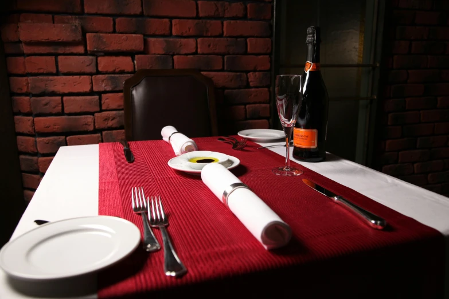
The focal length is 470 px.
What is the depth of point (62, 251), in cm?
63.9
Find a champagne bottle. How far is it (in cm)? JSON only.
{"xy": [311, 107], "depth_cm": 112.5}
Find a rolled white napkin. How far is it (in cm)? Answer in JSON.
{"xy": [247, 208], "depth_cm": 71.1}
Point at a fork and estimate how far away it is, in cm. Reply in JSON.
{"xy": [168, 247], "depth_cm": 65.5}
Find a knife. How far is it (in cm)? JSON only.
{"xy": [350, 206], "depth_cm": 77.9}
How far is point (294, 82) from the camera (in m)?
0.967
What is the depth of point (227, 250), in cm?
65.9
